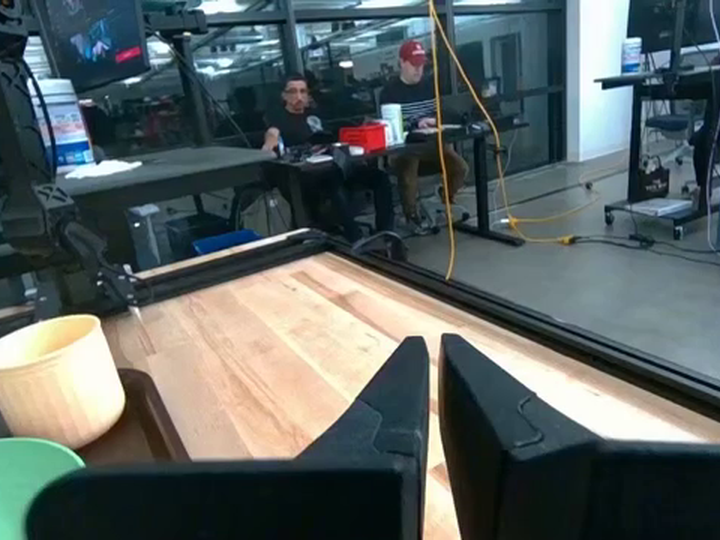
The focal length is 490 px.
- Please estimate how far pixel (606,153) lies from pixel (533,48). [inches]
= 53.5
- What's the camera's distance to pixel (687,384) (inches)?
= 13.9
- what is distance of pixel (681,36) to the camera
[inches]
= 100.0
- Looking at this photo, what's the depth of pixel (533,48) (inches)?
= 174.4
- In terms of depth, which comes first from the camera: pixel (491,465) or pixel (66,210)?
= pixel (491,465)
